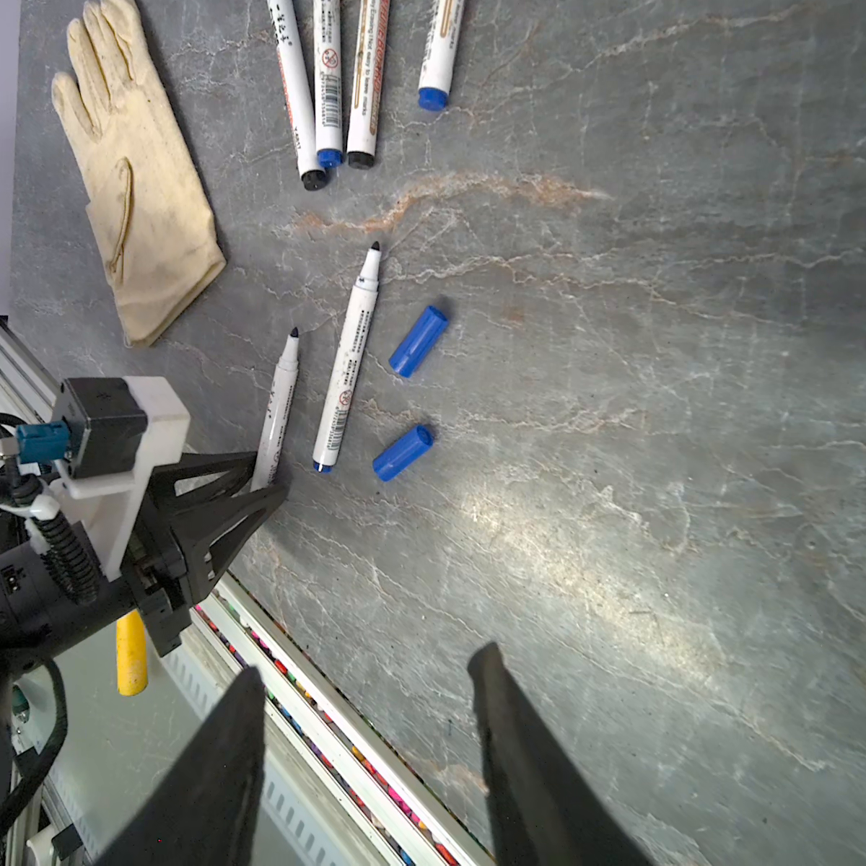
- Scanning sideways across the image, starting from which edge, right or left, would the cream fabric glove located at x=149, y=211 turn up later?
[A] left
[B] right
- B
- If the cream fabric glove located at x=149, y=211 were removed, would the number of items to the left of the gripper, from the camera's view, go down?
[A] yes
[B] no
- A
- If someone wrongly assumed the cream fabric glove located at x=149, y=211 and the stubby blue cap located at x=433, y=97 were equally far from the camera, would they underestimate or overestimate how big the stubby blue cap located at x=433, y=97 is compared with the cream fabric glove located at x=149, y=211?
[A] overestimate
[B] underestimate
- A
